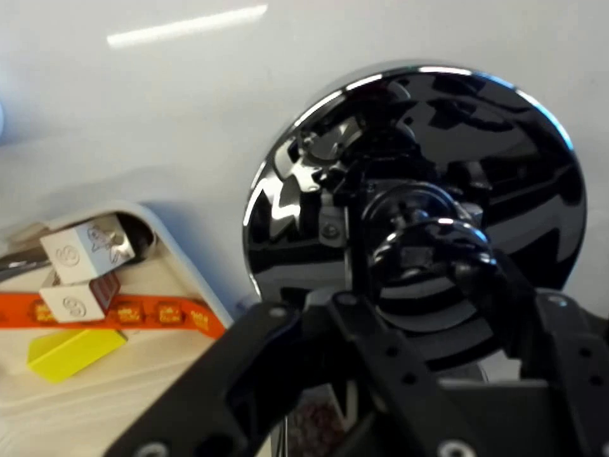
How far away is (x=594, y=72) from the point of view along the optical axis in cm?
23.0

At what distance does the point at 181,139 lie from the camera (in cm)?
26.7

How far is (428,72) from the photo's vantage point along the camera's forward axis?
0.478 feet

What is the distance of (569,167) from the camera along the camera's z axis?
0.16 metres

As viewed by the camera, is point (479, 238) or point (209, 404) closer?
point (209, 404)

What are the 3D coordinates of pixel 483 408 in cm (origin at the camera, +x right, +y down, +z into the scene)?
(3.4, 3.4, 8.7)

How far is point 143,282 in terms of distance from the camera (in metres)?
0.33

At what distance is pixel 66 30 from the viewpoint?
0.24m

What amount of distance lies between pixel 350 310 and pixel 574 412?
5.7 centimetres

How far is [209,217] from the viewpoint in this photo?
297mm

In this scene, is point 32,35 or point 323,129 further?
point 32,35

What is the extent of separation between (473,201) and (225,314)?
19.7 centimetres

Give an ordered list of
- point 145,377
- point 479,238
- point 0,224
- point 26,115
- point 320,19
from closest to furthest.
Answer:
1. point 479,238
2. point 320,19
3. point 26,115
4. point 0,224
5. point 145,377

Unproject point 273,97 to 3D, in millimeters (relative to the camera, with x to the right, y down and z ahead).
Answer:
(-16, -70, 249)

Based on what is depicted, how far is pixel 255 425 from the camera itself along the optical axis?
0.10 meters

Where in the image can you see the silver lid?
(518,165)

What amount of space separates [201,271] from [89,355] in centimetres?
11.0

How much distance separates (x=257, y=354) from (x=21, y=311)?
0.29 m
